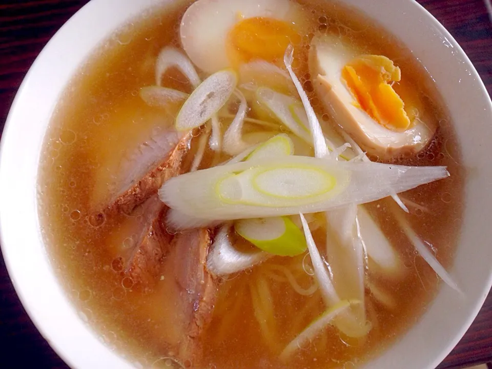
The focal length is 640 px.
The camera sees the egg white at pixel (349, 113) at a depth of 23 cm.
Relative to the camera, the sliced white leek at pixel (288, 186) sits at a depth of 21 cm.
From the soft-boiled egg half at pixel (368, 98) to the egg white at pixel (349, 113) it is 1 cm.
